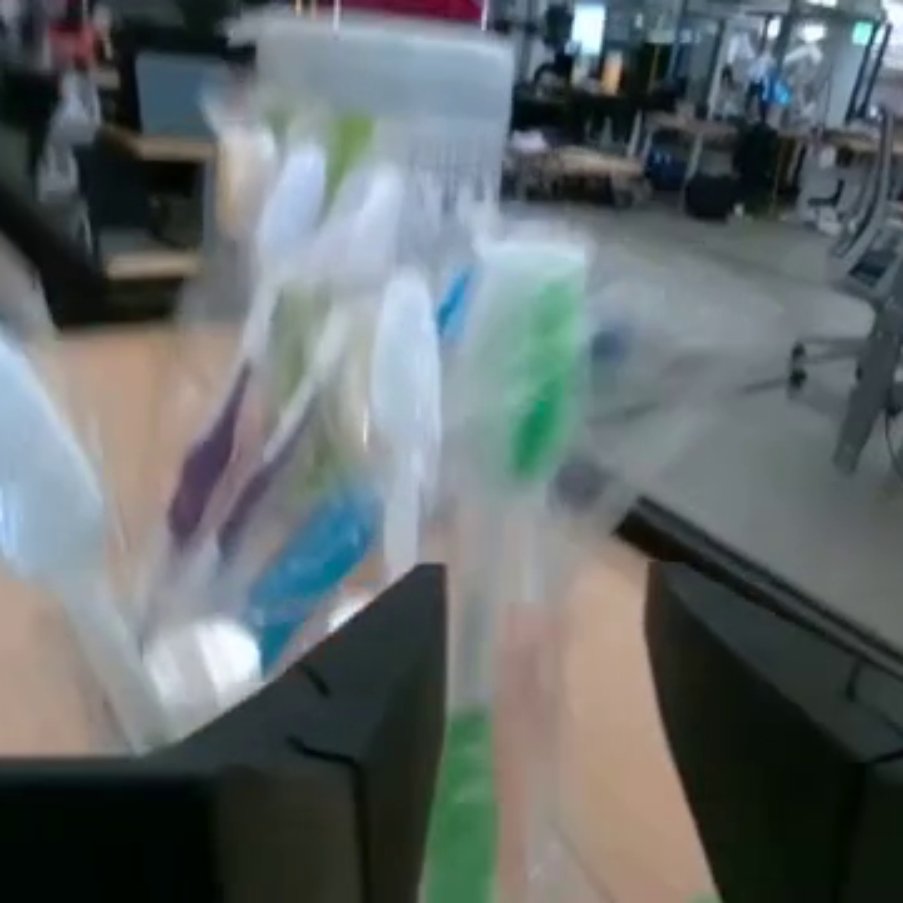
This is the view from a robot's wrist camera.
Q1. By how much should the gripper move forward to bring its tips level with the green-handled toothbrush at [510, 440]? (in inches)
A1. 1.7 inches

